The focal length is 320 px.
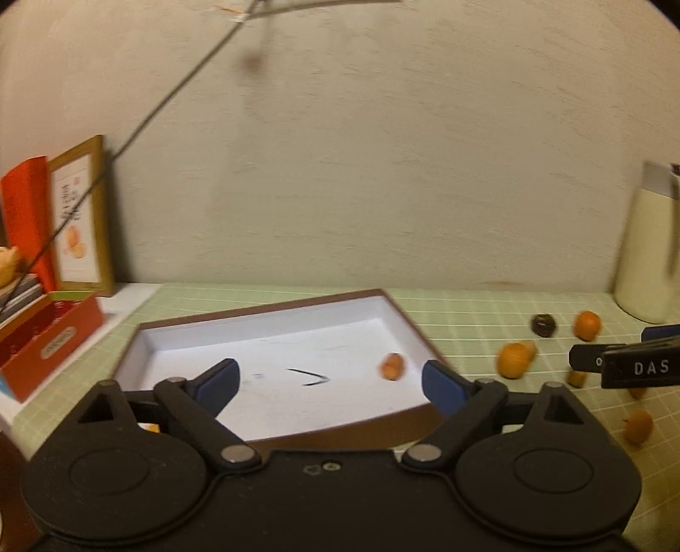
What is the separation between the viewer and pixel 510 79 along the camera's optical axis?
1.184 ft

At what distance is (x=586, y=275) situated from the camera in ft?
1.513

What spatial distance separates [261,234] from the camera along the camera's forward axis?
0.543 meters

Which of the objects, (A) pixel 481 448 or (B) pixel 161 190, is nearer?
(A) pixel 481 448

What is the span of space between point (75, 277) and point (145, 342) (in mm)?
438

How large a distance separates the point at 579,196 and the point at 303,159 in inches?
19.03

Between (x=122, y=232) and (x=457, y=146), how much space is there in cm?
69.4

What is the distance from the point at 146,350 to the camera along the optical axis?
1.176 feet

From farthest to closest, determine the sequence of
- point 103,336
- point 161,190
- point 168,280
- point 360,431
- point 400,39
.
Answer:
point 168,280 > point 161,190 > point 103,336 > point 400,39 > point 360,431

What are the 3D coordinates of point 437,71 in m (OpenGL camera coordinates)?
(0.160, 0.332, -0.383)

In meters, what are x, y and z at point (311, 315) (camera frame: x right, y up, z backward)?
(-0.028, -0.035, -0.407)

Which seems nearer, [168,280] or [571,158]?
[571,158]

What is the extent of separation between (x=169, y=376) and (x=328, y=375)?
192 millimetres

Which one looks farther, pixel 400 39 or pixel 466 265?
pixel 466 265

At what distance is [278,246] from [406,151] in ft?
0.885

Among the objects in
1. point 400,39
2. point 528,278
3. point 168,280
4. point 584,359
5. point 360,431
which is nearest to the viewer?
point 584,359

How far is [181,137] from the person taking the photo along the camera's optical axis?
19.20 inches

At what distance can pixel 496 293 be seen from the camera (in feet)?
1.576

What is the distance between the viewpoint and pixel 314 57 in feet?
1.321

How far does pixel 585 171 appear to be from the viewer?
390 mm

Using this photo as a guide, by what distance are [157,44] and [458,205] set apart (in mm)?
652

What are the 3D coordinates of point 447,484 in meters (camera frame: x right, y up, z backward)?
(0.022, -0.039, -0.051)

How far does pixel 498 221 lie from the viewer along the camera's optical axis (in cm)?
46.4
